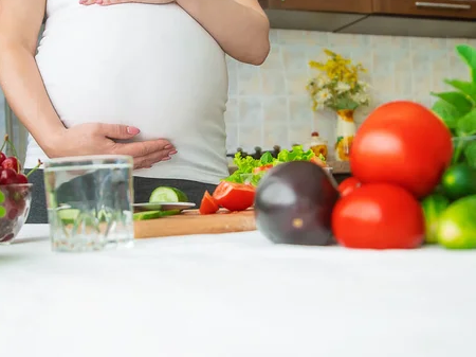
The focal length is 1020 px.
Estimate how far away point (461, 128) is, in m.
0.919
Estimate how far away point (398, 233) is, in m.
0.850
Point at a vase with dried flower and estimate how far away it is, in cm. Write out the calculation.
Location: (340, 96)
Edges: (332, 52), (348, 160)
Span in the image = √((348 - 332)² + (160 - 52)²) = 109 px
True span ≈ 37.8 cm
Depth = focal length · true span / span in the image = 1020 · 37.8 / 109 = 353.7 cm
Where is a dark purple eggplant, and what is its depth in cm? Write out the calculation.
Location: (296, 204)
Edges: (294, 161), (297, 244)
Span in the image = √((297 - 294)² + (244 - 161)²) = 83 px
True span ≈ 7.2 cm
Depth = focal length · true span / span in the image = 1020 · 7.2 / 83 = 88.5 cm
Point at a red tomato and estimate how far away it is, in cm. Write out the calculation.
Location: (402, 147)
Edges: (352, 146), (453, 149)
Span in the image = √((453 - 352)² + (149 - 146)²) = 101 px
True span ≈ 8.6 cm
Depth = focal length · true span / span in the image = 1020 · 8.6 / 101 = 86.9 cm
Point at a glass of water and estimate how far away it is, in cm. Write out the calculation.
Location: (90, 202)
Edges: (88, 156), (91, 250)
Span in the image = √((91 - 88)² + (250 - 156)²) = 94 px
True span ≈ 8.7 cm
Depth = focal length · true span / span in the image = 1020 · 8.7 / 94 = 94.4 cm
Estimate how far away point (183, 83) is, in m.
1.592
